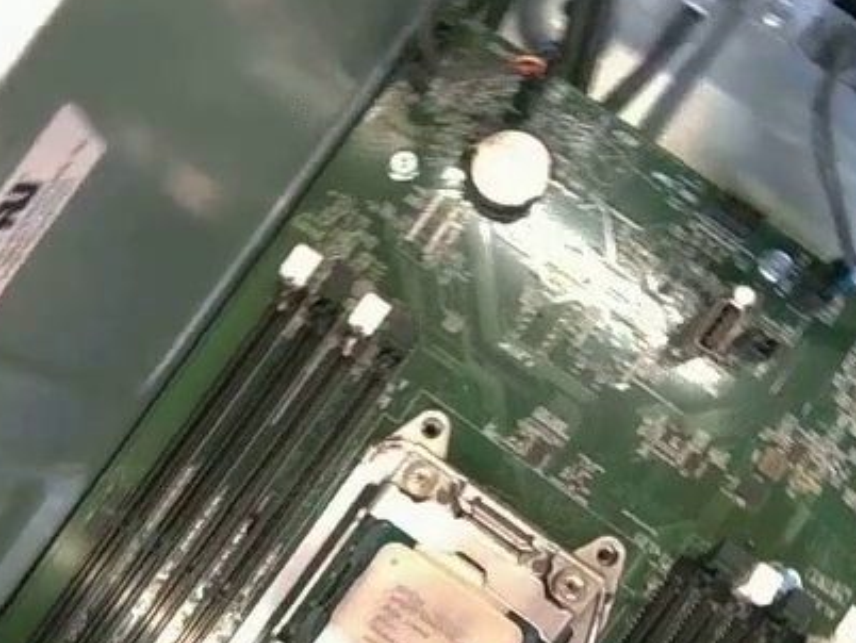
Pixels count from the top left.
### gripper aperture needed for the coin battery? [mm] Number only.
23

### How far from the camera would you say the coin battery is? [mm] Number only.
216

